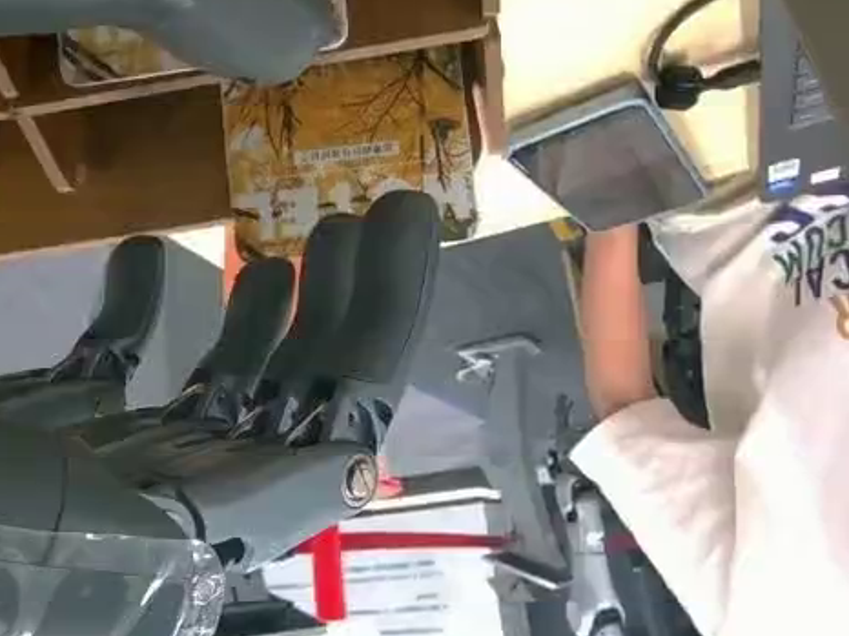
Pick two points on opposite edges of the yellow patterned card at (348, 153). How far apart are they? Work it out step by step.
True span ~ 5.7 cm
Edges: (228, 165), (471, 141)
Span in the image = sqrt((471 - 228)**2 + (165 - 141)**2) = 244 px
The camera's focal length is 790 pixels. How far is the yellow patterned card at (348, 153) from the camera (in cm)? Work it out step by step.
Depth = focal length * true span / span in the image = 790 * 5.7 / 244 = 18.5 cm
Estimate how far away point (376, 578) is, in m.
5.169
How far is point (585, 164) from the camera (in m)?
0.448
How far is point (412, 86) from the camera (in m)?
0.182
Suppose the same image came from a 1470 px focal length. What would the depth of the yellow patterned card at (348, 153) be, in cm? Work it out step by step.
Depth = focal length * true span / span in the image = 1470 * 5.7 / 244 = 34.3 cm
